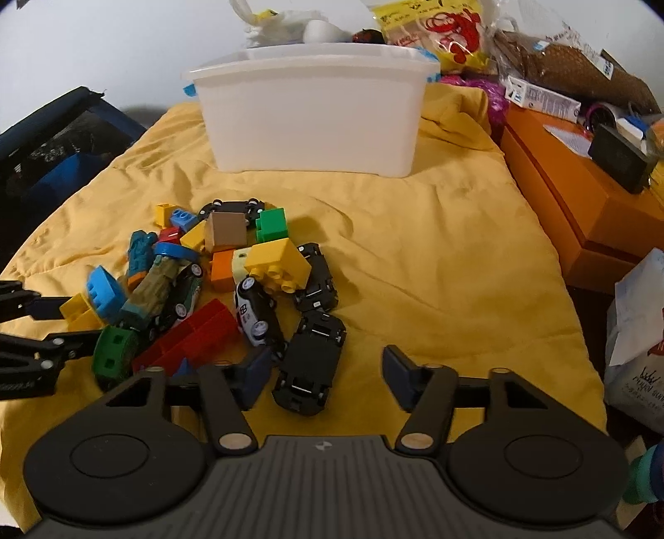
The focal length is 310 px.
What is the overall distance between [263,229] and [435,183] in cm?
20.6

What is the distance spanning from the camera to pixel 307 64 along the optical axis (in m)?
0.234

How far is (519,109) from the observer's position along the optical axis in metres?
0.341

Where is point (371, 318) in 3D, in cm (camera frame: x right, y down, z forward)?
(2.7, 2.6, 20.2)

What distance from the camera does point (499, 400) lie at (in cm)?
6.7

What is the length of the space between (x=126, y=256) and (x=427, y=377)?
272mm

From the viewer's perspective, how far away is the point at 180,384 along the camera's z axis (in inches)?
3.11

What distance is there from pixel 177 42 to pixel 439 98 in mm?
817

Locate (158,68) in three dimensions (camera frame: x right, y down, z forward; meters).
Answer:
(-0.558, -0.686, 0.717)

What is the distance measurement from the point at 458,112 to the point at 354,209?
22.9cm

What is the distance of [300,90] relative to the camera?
0.870 ft

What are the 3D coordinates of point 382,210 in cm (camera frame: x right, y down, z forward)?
(5.0, -6.6, 29.0)

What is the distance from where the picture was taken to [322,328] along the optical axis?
0.606 feet

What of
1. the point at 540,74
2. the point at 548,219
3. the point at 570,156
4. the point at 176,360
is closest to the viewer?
the point at 176,360

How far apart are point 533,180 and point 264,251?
0.326 m

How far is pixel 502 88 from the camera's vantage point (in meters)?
0.421

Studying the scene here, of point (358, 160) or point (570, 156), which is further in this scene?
point (358, 160)

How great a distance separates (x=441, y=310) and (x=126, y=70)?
119.6cm

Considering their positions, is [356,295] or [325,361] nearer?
[325,361]

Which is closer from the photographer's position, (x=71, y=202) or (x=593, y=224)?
(x=593, y=224)

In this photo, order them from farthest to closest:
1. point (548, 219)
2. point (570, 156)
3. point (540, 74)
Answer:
point (540, 74) > point (548, 219) > point (570, 156)

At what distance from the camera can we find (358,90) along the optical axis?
0.259 m

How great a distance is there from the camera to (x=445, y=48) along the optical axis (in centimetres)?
41.6
